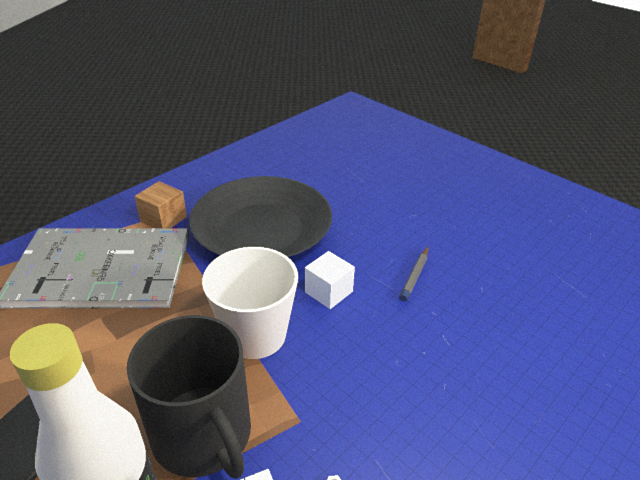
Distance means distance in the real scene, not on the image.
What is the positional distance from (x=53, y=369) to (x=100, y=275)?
1.265 ft

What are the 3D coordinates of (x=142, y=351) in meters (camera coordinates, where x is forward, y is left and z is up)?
(0.453, 0.145, -0.091)

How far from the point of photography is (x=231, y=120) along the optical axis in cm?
262.0

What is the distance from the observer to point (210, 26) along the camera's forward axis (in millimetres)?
3641

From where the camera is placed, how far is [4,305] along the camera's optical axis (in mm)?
611

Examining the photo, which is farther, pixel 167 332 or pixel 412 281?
pixel 412 281

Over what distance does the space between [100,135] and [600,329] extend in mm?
2352

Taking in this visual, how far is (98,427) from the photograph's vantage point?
311 mm

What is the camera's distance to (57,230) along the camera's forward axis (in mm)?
699

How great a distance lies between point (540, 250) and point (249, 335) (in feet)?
1.30

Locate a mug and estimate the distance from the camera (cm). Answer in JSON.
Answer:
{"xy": [186, 375], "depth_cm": 51.2}

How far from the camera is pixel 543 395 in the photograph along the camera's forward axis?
1.757 feet

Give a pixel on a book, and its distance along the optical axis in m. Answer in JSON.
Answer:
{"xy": [97, 269], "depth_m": 0.644}

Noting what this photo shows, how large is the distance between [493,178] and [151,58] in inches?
111.45

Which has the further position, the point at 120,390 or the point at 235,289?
the point at 235,289

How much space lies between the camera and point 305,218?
0.74m

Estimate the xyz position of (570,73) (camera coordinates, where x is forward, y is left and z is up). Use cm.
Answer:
(313.2, -141.5, 94.1)

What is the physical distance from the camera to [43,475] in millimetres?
316

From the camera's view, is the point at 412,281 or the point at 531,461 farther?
the point at 412,281
